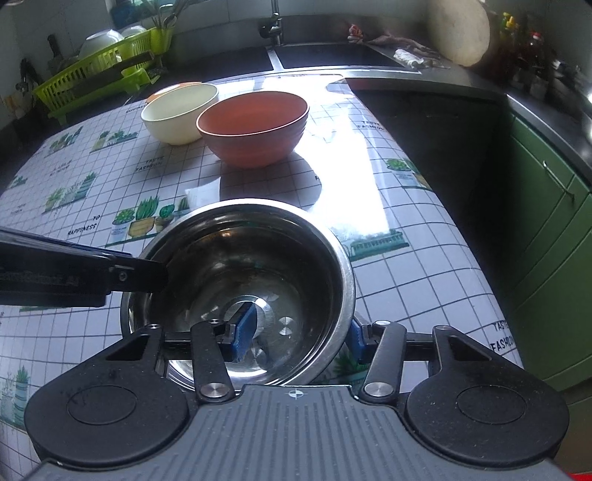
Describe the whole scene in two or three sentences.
A black two-jawed gripper is positioned at a shiny metal bowl on a table with a checked, plant-printed covering. Further back on the table are a reddish-brown bowl and a cream-coloured bowl. Behind them are a dark counter with a tap, a dish rack and kitchen cabinets.
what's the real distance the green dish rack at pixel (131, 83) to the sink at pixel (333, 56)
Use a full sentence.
Taking depth into account, the green dish rack at pixel (131, 83) and the sink at pixel (333, 56) are 0.647m apart.
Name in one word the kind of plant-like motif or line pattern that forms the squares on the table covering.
Grid
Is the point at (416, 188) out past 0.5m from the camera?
No.
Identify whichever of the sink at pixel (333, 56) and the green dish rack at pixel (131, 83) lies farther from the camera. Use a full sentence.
Of the sink at pixel (333, 56) and the green dish rack at pixel (131, 83), the one sitting further away is the sink.
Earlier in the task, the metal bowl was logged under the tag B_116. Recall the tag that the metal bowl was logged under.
B_116
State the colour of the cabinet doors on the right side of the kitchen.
The cabinet doors are green.
